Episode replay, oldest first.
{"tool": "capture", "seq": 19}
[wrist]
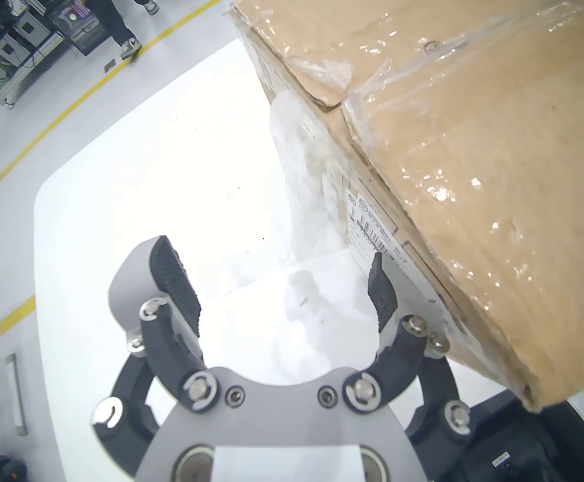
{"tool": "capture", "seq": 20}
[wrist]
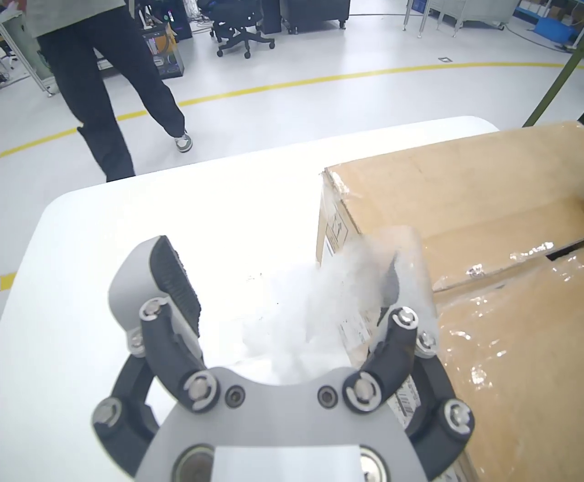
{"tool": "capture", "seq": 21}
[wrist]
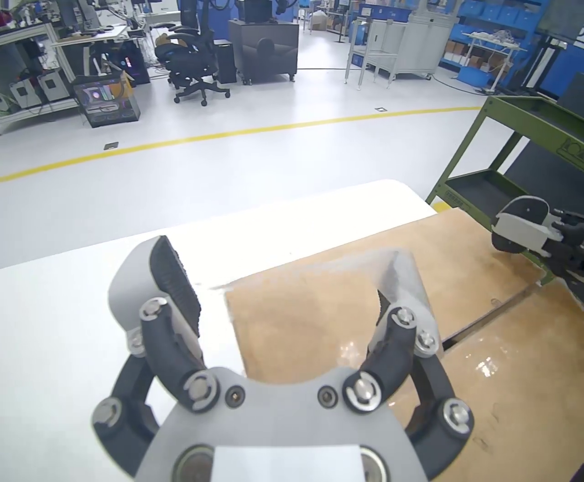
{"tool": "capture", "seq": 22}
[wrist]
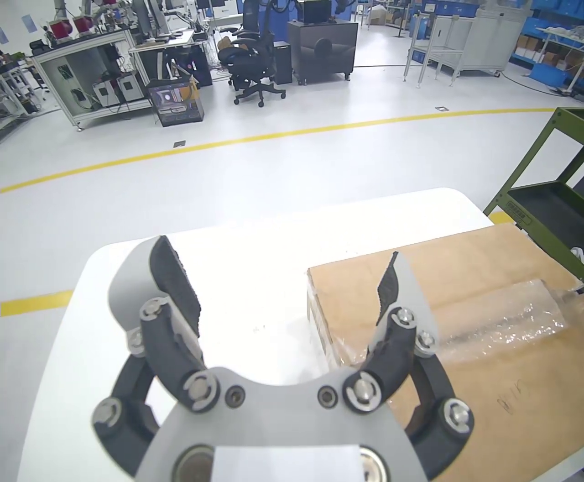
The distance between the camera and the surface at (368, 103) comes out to 95.5 inches.
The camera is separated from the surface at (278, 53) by 106.4 inches.
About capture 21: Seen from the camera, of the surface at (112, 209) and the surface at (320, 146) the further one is the surface at (320, 146).
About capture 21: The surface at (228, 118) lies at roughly 85.4 inches from the camera.
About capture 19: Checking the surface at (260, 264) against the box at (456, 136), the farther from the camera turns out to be the surface at (260, 264).
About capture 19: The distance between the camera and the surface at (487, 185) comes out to 2.6 inches.
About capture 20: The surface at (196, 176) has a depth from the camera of 16.8 inches.
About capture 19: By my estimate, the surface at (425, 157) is 2.9 inches from the camera.
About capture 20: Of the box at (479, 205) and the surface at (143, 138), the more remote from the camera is the surface at (143, 138).
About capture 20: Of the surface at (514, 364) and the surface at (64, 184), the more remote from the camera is the surface at (64, 184).
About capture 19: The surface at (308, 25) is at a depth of 4.0 inches.
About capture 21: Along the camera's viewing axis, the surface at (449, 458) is 2.0 inches out.
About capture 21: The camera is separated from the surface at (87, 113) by 75.4 inches.
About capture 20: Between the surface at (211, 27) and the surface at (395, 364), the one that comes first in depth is the surface at (395, 364).
